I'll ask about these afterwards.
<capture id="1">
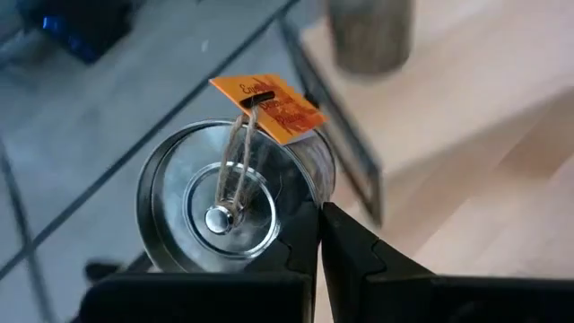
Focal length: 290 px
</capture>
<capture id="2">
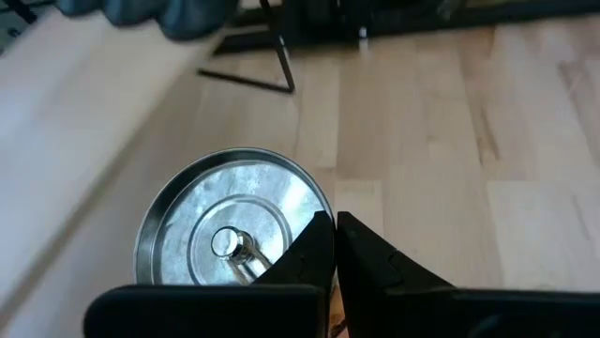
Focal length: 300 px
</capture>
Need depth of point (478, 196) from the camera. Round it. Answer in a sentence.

The distance from the camera to point (478, 196) is 28 cm.

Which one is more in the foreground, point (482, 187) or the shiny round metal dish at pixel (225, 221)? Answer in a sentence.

From the camera's viewpoint, the closer of point (482, 187) and the shiny round metal dish at pixel (225, 221) is the shiny round metal dish at pixel (225, 221).

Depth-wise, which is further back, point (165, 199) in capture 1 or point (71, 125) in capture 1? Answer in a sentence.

Of point (165, 199) in capture 1 and point (71, 125) in capture 1, the one farther from the camera is point (71, 125) in capture 1.

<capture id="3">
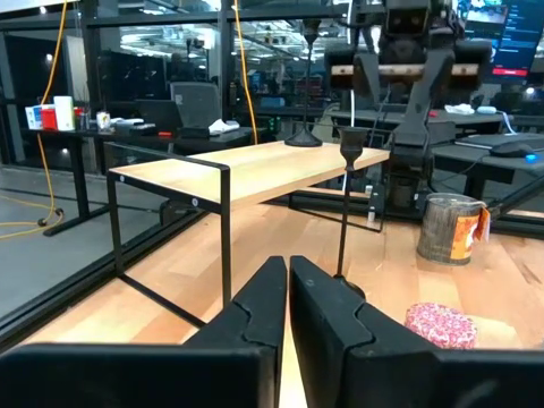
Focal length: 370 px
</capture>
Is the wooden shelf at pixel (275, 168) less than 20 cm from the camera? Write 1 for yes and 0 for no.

0

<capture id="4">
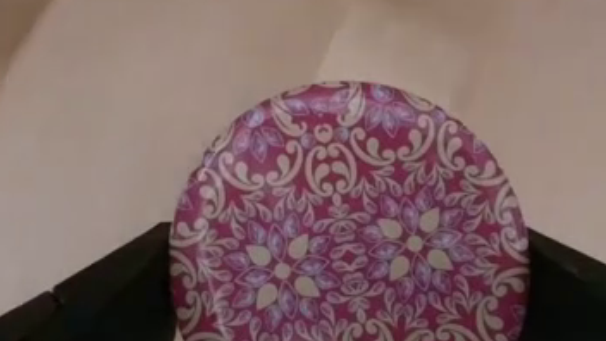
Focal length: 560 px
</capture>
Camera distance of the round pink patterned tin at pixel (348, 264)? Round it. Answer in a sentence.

The round pink patterned tin at pixel (348, 264) is at a depth of 9 cm.

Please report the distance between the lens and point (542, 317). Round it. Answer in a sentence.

Along the camera's viewing axis, point (542, 317) is 9 cm out.

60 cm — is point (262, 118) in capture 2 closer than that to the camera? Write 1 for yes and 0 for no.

1

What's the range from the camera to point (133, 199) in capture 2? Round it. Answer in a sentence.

The depth of point (133, 199) in capture 2 is 36 cm.

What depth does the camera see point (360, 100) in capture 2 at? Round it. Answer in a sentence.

Measured from the camera, point (360, 100) in capture 2 is 35 cm away.

